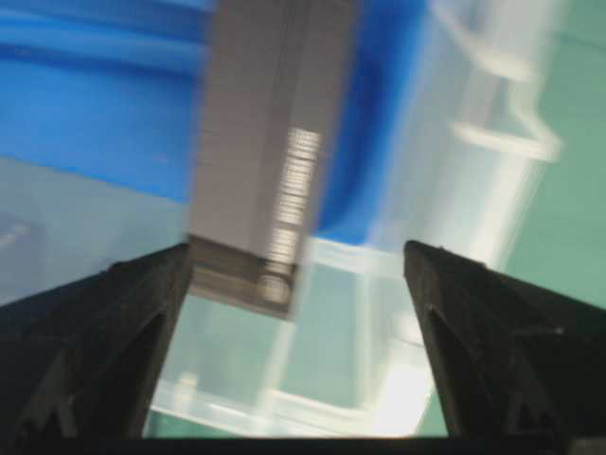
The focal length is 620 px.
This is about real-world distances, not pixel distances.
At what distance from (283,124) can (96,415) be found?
141 millimetres

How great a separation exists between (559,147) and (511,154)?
0.588 feet

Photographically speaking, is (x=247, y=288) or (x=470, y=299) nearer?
(x=470, y=299)

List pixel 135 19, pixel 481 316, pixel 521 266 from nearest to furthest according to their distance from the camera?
pixel 481 316, pixel 135 19, pixel 521 266

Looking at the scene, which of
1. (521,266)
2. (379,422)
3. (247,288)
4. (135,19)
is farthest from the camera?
(521,266)

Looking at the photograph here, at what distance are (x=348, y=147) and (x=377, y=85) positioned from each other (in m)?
0.034

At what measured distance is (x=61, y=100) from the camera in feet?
1.095

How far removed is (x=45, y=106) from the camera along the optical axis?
1.103 ft

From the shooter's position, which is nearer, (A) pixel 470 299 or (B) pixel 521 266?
(A) pixel 470 299

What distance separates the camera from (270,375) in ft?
0.860

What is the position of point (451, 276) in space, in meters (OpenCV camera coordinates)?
(0.030, 0.008, 0.123)

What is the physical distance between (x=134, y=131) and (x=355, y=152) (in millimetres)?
120

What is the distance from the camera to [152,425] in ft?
1.488

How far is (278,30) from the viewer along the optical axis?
21.9 centimetres

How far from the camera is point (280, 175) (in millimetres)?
239

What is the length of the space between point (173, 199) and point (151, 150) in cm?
3.1

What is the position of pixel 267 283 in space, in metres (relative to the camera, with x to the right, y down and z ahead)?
(-0.013, 0.020, 0.259)

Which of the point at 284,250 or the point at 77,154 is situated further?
the point at 77,154

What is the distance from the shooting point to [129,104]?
32.8cm

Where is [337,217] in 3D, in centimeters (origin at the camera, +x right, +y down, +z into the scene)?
(2.1, -1.0, 33.3)

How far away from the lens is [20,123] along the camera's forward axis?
34.3cm

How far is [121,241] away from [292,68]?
0.676ft

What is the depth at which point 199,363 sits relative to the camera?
0.266 m
